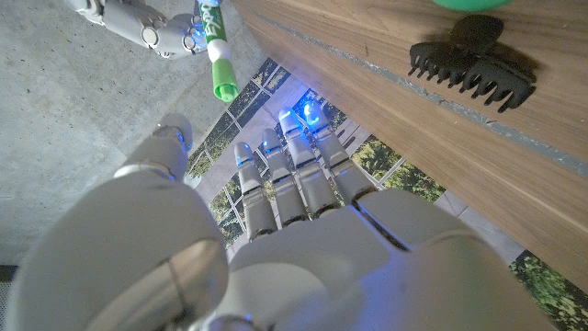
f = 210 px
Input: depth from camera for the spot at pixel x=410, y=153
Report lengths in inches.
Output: 18.7 inches
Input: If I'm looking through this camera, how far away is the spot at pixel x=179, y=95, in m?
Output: 0.925 meters
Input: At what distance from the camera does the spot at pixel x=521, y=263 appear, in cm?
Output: 36.4 centimeters
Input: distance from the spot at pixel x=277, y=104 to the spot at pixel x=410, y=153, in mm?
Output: 552 millimeters
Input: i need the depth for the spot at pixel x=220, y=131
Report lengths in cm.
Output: 101.9 centimeters
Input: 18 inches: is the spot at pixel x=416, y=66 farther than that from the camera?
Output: No
